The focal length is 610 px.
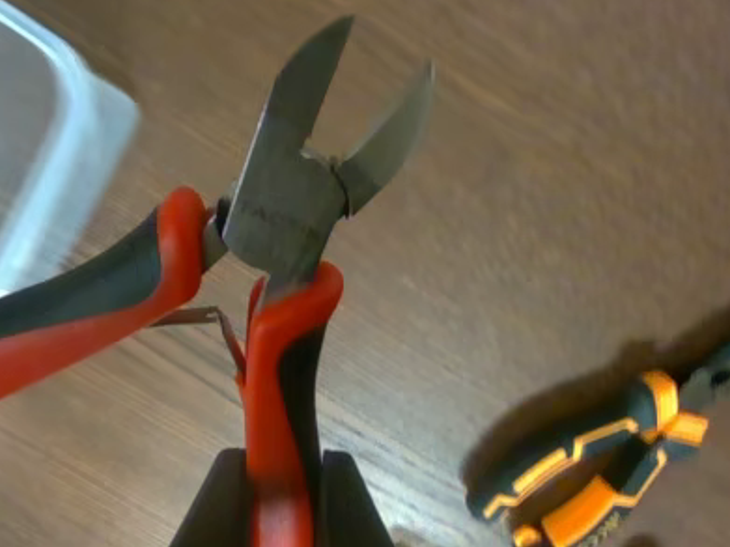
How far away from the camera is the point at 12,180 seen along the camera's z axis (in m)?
0.25

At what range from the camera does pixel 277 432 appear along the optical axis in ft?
0.28

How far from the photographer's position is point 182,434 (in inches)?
11.15

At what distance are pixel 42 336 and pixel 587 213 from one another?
0.24 m

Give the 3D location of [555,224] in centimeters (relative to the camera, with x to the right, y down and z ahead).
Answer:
(8.2, -2.1, 27.9)

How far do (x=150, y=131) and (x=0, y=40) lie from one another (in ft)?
0.25

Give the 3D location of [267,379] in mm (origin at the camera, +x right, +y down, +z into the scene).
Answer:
(-14, 15, 83)

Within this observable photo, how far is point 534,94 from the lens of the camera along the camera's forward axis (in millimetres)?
266

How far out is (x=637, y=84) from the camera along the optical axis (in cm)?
26.9

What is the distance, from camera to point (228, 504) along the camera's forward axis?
7.2 cm

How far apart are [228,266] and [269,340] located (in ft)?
0.63

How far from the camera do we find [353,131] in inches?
10.30

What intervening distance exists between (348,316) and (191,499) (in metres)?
0.12

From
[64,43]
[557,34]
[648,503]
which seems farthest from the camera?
[648,503]

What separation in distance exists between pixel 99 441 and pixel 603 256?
249 mm

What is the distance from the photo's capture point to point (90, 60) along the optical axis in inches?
9.60

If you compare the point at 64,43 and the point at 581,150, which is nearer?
the point at 64,43

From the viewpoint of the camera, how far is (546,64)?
0.26 m

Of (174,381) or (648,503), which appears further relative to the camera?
(648,503)

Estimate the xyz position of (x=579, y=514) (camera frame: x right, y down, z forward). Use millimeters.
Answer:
(96, 109, 293)

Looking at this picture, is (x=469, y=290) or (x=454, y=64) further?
(x=469, y=290)

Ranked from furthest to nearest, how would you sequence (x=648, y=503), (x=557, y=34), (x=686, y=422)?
(x=648, y=503) > (x=686, y=422) > (x=557, y=34)
